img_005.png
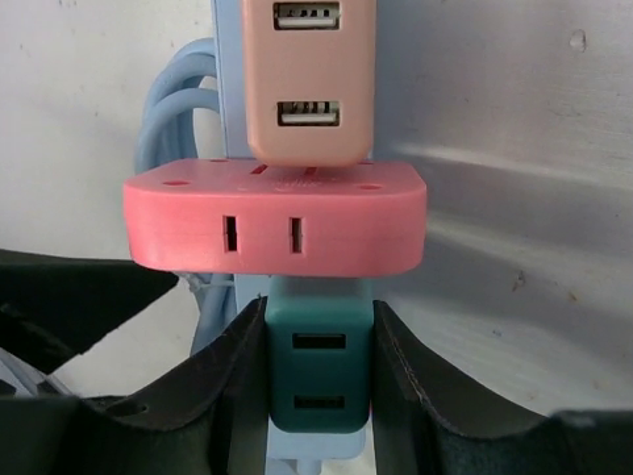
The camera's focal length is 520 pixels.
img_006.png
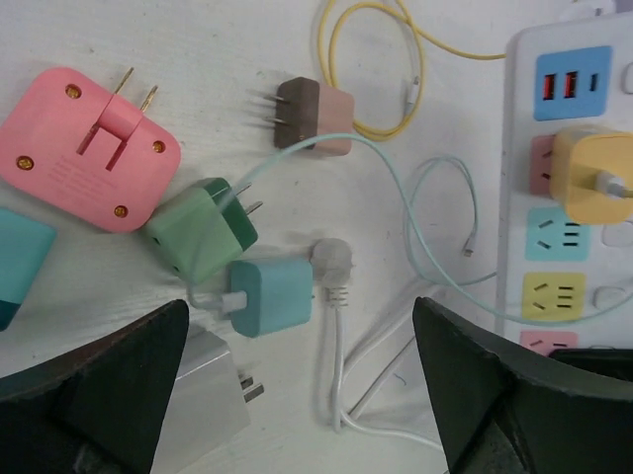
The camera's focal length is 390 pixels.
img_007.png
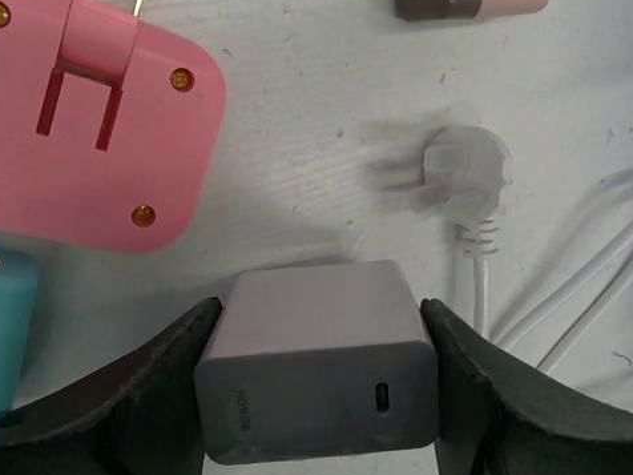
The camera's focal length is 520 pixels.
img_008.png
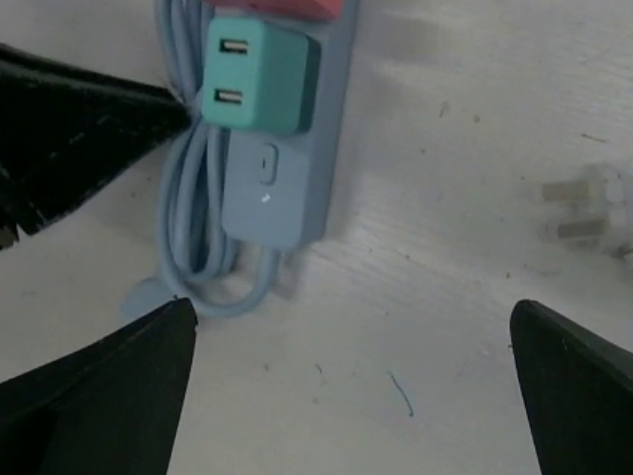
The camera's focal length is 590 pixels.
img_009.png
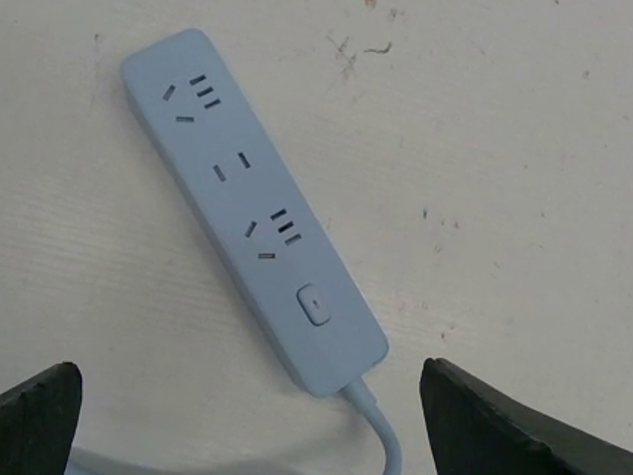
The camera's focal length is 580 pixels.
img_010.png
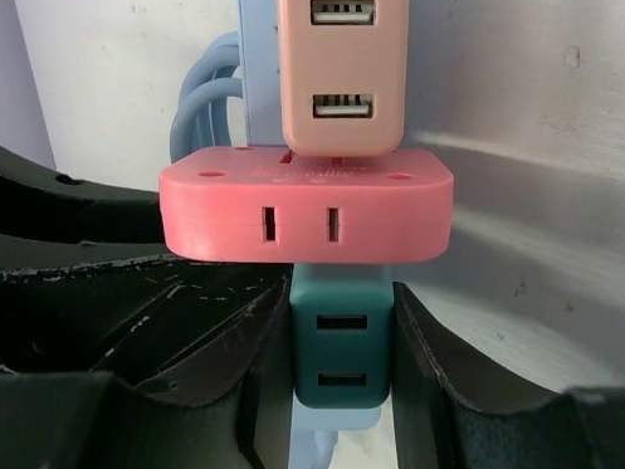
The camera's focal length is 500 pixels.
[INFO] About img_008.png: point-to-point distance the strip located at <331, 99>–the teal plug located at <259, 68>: 5.5 cm
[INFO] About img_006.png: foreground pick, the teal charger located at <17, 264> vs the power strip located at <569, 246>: the teal charger
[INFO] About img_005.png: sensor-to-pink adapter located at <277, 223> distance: 10.3 cm
